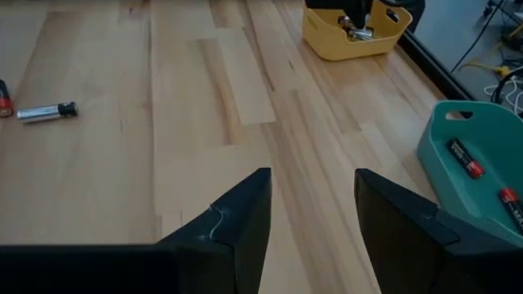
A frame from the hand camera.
If this photo were flipped horizontally, which side would the battery seen at (1,101) be on, left or right?
=> right
As a diptych made by cutting this image in two, which panel omits the battery seen at (1,101), right or left?
=> right
If I poke the teal plastic bin seen at (520,164) on its right side, will it slide toward the centre of the photo?
=> yes
